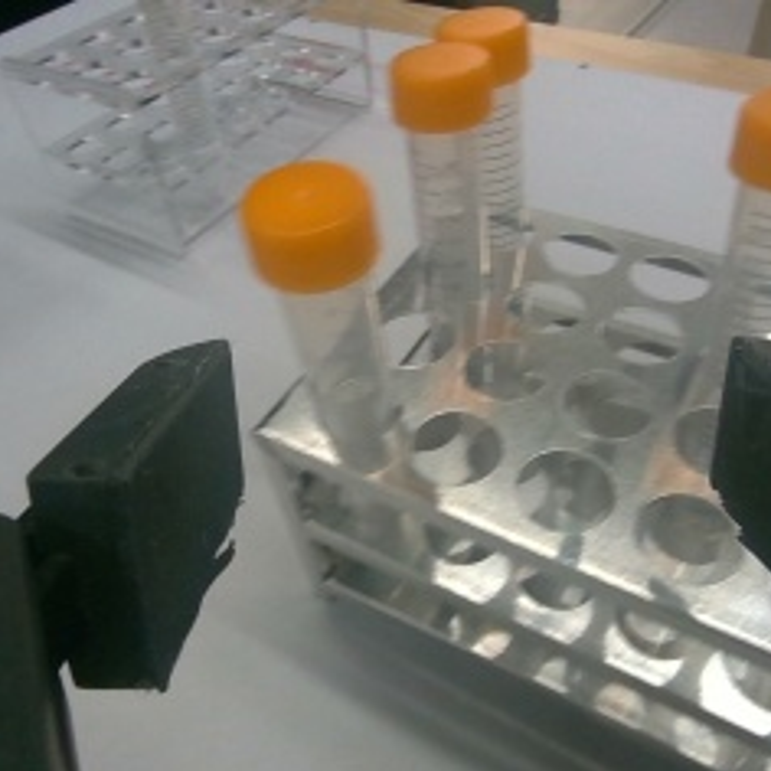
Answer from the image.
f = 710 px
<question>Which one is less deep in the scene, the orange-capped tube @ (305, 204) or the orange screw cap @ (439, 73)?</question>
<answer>orange-capped tube</answer>
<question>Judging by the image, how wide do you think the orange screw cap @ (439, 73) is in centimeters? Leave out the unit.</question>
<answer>1.9</answer>
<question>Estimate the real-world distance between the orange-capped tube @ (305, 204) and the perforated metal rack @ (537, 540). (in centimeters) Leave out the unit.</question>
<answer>7.0</answer>
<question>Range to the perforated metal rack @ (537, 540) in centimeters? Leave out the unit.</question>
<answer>12.7</answer>
